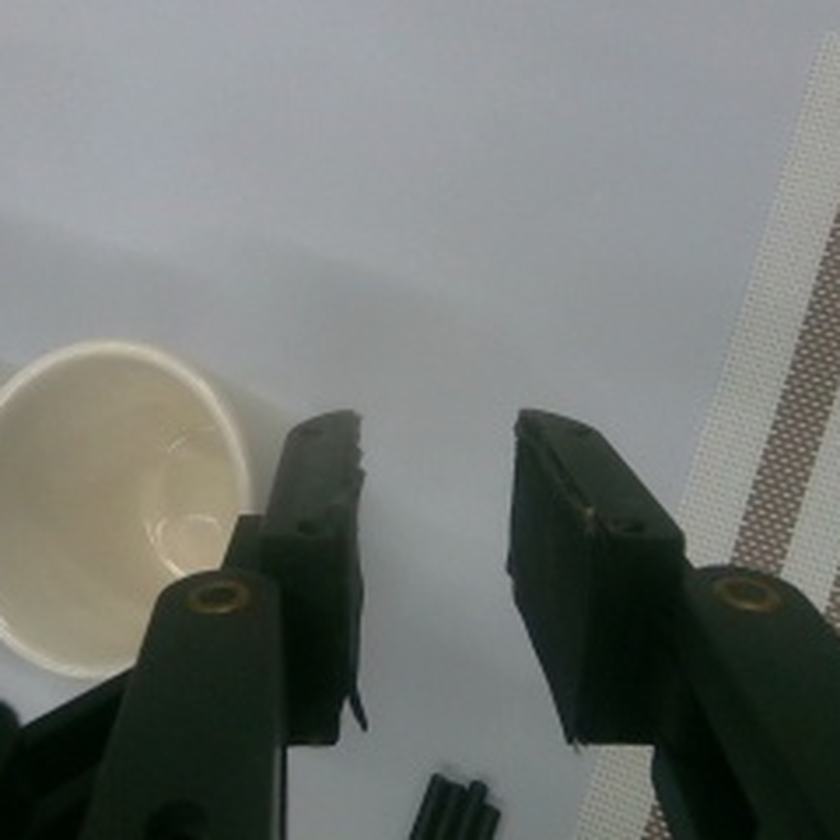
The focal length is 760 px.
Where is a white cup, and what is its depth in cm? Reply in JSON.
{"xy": [117, 463], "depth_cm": 18.8}
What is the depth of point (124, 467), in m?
0.193
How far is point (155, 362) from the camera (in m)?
0.140
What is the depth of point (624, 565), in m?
0.072
